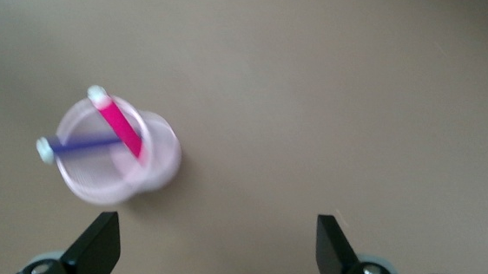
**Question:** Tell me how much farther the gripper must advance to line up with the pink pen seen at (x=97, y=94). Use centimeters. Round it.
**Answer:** roughly 16 cm

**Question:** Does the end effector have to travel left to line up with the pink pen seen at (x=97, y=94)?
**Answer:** yes

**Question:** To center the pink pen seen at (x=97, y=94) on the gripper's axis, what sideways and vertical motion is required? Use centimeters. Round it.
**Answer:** left by 12 cm, up by 5 cm

